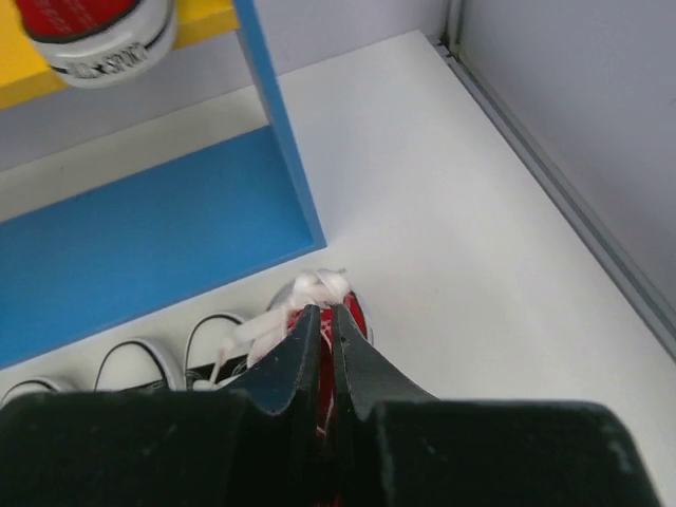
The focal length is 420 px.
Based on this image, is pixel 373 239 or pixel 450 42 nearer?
pixel 373 239

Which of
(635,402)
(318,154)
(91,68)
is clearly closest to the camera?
(91,68)

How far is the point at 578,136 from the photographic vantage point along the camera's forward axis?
45.2cm

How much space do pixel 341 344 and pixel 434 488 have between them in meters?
0.074

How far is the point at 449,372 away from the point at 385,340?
0.218 ft

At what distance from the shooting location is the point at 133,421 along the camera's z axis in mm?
32

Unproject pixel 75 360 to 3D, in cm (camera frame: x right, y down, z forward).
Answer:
(-27.8, 11.0, 43.3)

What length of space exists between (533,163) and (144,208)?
471 mm

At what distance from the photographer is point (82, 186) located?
549mm

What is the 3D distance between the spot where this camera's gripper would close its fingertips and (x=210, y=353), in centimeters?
26.5

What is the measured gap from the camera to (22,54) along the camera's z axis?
0.733 feet

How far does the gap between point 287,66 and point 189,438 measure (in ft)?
2.105

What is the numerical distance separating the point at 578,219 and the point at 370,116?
0.920 feet

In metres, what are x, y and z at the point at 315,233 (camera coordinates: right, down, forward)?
(-0.024, -0.024, 0.432)

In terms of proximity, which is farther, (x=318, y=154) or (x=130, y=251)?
(x=318, y=154)

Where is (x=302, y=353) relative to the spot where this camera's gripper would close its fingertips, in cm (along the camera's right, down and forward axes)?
(-0.5, 0.2, -5.2)

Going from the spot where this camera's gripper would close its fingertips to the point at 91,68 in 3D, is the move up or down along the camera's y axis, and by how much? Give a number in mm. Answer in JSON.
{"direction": "up", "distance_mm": 107}

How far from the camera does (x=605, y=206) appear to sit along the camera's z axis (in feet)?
1.427

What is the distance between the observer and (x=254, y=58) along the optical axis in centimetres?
24.9

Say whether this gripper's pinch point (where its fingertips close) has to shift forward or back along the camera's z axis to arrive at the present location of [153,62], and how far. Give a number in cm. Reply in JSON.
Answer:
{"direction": "forward", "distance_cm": 5.1}

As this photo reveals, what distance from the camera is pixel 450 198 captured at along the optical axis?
1.549 feet

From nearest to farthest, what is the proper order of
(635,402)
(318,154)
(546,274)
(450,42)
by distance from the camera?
(635,402) < (546,274) < (318,154) < (450,42)

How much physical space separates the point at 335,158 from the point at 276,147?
7.7 centimetres

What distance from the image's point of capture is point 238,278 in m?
0.452

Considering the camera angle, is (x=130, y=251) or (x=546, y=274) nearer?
(x=546, y=274)

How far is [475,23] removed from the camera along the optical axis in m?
0.554

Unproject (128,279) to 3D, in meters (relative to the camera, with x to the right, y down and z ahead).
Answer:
(-0.234, 0.025, 0.460)
